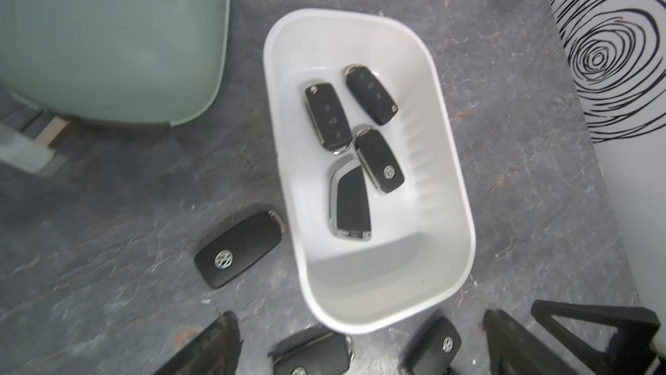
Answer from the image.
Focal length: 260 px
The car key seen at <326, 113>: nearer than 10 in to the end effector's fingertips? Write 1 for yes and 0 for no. 1
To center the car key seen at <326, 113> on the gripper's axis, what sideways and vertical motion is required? 1.3 in to the left, 0.9 in up
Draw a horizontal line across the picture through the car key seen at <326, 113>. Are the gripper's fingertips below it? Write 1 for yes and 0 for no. 1
